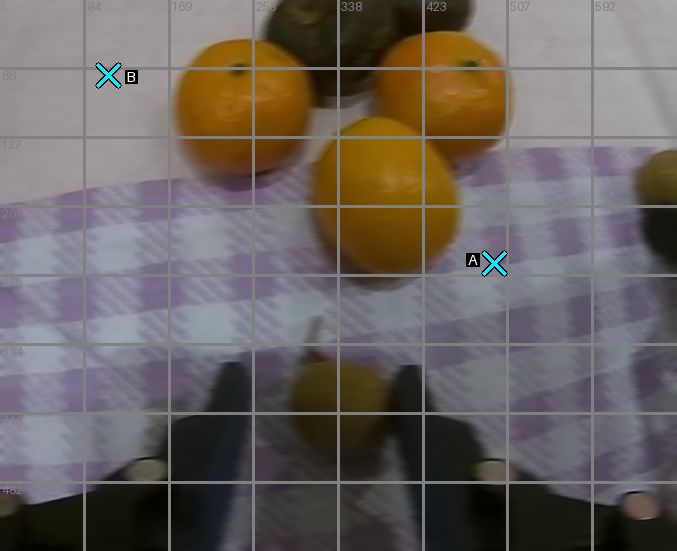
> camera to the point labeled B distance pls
0.143 m
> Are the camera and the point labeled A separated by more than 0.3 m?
No
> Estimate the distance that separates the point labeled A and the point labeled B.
0.138 m
